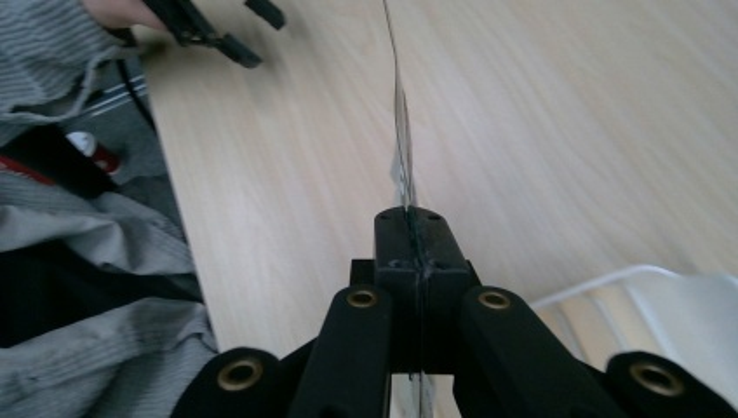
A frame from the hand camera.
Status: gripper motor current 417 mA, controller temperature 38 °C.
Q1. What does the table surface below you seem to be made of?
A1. It seems to be made of light wood or a wood-look laminate.

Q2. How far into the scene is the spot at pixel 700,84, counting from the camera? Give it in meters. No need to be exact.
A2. Approximately 0.35 m.

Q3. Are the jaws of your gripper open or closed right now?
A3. They are closed, with something thin and clear pinched between them.

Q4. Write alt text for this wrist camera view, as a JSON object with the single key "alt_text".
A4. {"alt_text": "A black robot gripper holds a thin, clear item above a pale wood-grain table, with a person in grey clothing at the left."}

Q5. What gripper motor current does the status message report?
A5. The reported gripper motor current is 417 mA.

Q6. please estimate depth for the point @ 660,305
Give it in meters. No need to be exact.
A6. Approximately 0.27 m.

